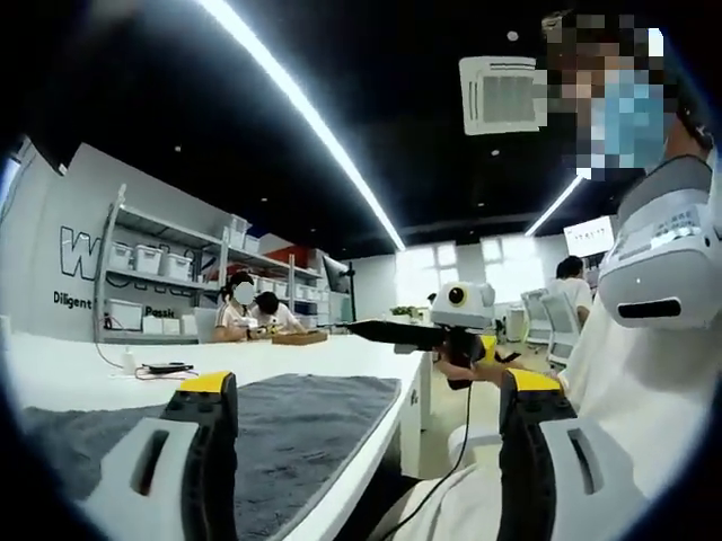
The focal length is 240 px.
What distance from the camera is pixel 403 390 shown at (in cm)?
34.5
